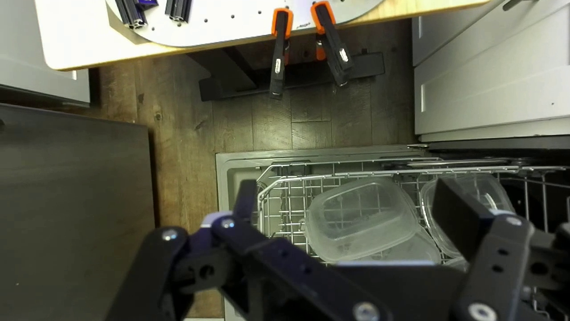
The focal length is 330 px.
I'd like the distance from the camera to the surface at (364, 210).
Looks like 25.3 in.

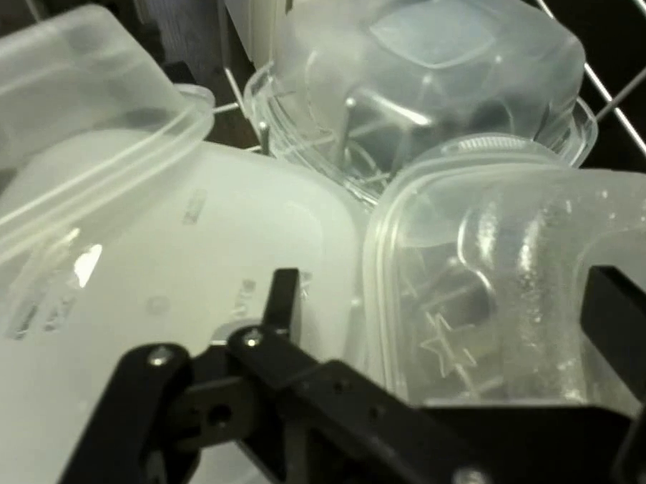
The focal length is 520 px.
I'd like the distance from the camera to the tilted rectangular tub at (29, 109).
Looks like 7.1 in.

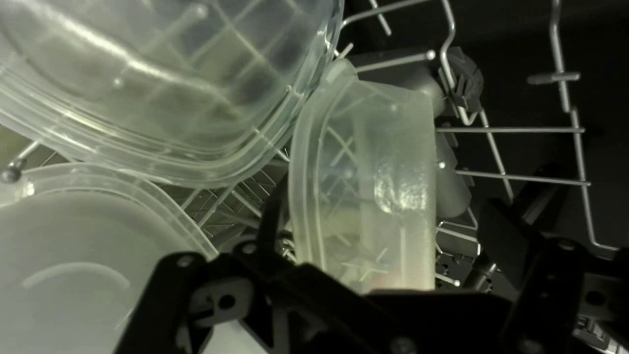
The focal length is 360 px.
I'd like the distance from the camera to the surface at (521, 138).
Looks like 10.9 in.

